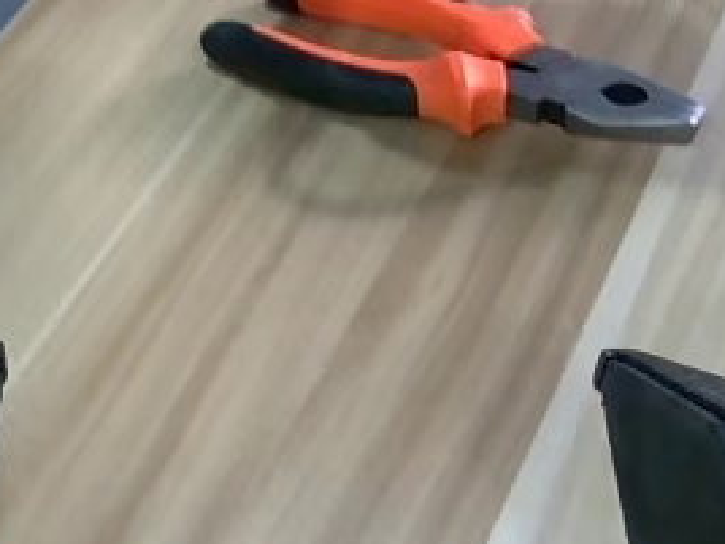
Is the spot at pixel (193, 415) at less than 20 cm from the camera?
no
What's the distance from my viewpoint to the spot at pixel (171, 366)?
28.5 cm
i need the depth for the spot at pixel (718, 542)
10.3 cm
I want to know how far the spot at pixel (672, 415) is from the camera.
11.6 cm
